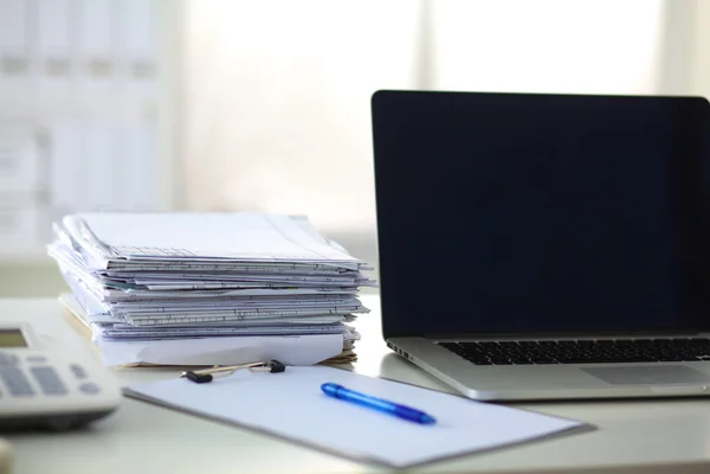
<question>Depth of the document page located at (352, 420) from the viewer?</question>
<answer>110.7 cm.</answer>
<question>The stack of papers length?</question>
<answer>29.3 cm.</answer>
